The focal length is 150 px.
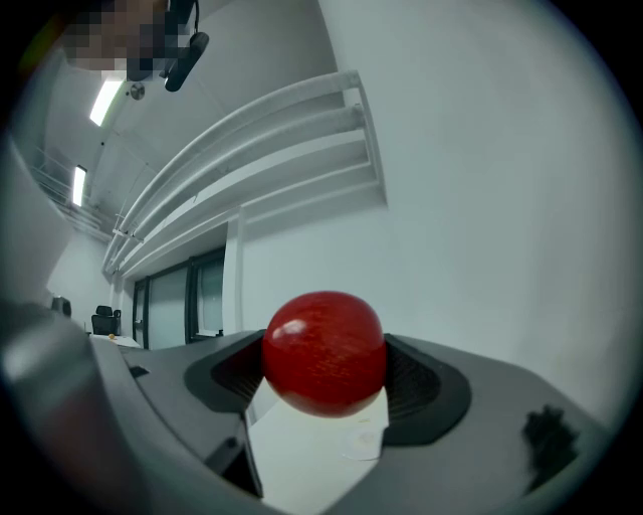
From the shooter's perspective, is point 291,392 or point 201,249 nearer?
point 291,392

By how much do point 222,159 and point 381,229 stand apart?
102.0 cm

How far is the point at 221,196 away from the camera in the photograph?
102.1 centimetres

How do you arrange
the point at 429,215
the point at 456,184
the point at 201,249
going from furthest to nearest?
the point at 201,249 → the point at 429,215 → the point at 456,184

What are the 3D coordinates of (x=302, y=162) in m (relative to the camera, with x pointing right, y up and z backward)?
(-0.131, 0.618, -0.898)

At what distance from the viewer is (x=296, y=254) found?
2.616ft

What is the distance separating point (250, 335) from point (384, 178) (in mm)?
859

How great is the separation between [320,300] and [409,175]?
22.92 inches

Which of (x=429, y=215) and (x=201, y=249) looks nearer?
(x=429, y=215)

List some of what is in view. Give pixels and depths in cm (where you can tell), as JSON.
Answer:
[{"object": "apple", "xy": [325, 352], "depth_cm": 6.4}, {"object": "pale disc", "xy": [363, 441]}]

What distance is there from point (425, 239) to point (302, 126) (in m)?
0.82

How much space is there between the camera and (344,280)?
0.69 m

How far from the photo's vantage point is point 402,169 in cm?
49.3

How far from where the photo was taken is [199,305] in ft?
4.20

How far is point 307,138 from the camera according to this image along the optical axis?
73.4 cm

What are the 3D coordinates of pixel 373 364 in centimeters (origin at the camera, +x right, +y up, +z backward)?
(2.6, -5.6, -6.7)

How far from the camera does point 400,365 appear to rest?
6.3cm

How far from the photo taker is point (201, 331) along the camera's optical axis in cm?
119.1
